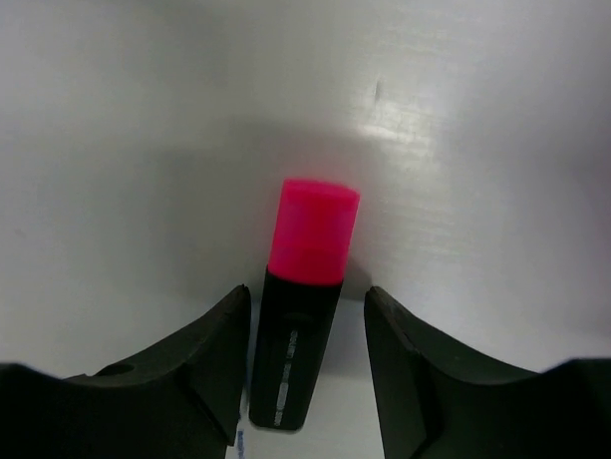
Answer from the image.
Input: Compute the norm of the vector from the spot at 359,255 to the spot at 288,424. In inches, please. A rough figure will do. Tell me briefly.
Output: Approximately 3 inches.
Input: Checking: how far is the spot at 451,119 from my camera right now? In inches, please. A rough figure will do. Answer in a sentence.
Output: It's 5 inches away.
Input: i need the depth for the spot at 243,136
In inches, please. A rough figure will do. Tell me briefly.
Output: 5 inches.
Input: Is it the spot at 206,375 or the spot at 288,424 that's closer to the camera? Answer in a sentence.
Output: It's the spot at 206,375.
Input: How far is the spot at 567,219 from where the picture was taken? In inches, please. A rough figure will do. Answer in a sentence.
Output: The camera is 6 inches from the spot at 567,219.
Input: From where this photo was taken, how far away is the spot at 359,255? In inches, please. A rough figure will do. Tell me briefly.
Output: Estimated at 6 inches.
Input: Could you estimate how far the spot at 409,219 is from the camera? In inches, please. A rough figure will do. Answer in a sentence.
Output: The spot at 409,219 sits about 6 inches away.
